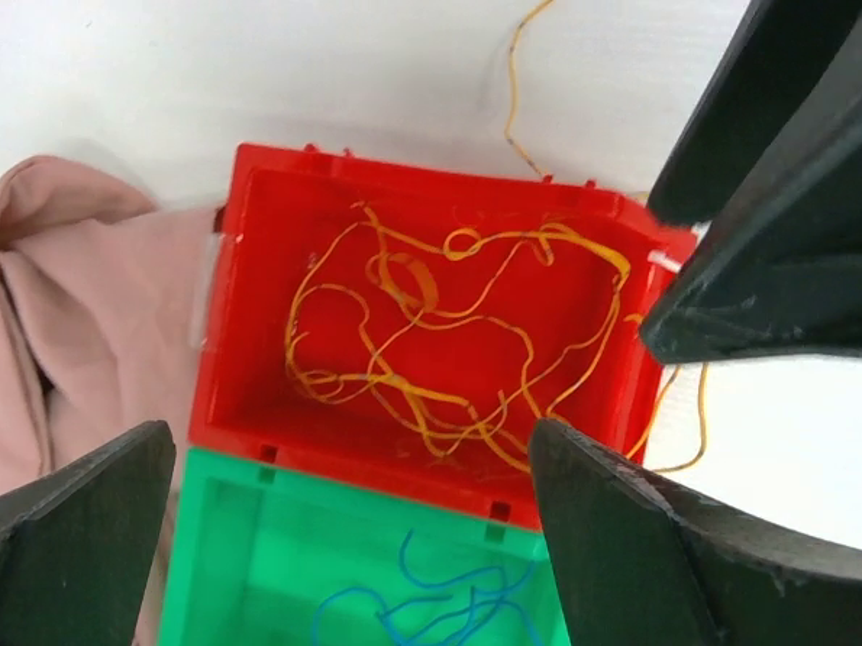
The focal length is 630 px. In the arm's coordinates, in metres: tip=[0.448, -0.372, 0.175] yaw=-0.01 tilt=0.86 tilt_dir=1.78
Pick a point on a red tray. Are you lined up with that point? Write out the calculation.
Red tray: pixel (299, 194)
Where the gripper would land if lowered vertically: (434, 372)
Offset right in the image ≈ -0.048 m
Offset up in the image ≈ 0.077 m
Image right, in the arm's axes = (cos(yaw), sin(yaw)) = (cos(-0.01), sin(-0.01)) = (1.000, -0.010)
Image up, in the arm's axes = (-sin(yaw), cos(yaw)) = (0.010, 1.000)
Move = offset right * image right + offset up * image up = -0.048 * (1.000, -0.010) + 0.077 * (0.010, 1.000) = (-0.047, 0.077) m
New position = tip + move = (0.448, -0.372) + (-0.047, 0.077) = (0.401, -0.295) m
Length of the move = sqrt((-0.047)^2 + 0.077^2) = 0.090 m
Lined up (within 0.02 m)? 0.090 >= 0.02, so no
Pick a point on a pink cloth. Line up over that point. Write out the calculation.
Pink cloth: pixel (64, 304)
Where the gripper would land if lowered vertically: (434, 372)
Offset right in the image ≈ -0.159 m
Offset up in the image ≈ 0.033 m
Image right, in the arm's axes = (cos(yaw), sin(yaw)) = (cos(-0.01), sin(-0.01)) = (1.000, -0.010)
Image up, in the arm's axes = (-sin(yaw), cos(yaw)) = (0.010, 1.000)
Move = offset right * image right + offset up * image up = -0.159 * (1.000, -0.010) + 0.033 * (0.010, 1.000) = (-0.159, 0.035) m
New position = tip + move = (0.448, -0.372) + (-0.159, 0.035) = (0.289, -0.337) m
Length of the move = sqrt((-0.159)^2 + 0.035^2) = 0.163 m
Already lined up (within 0.02 m)? 0.163 >= 0.02, so no
